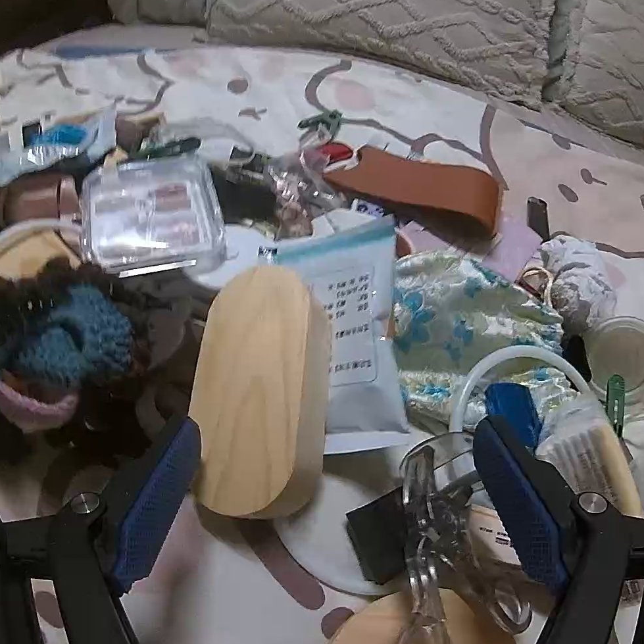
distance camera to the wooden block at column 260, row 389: 12.8cm
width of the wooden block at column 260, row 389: 4.7cm
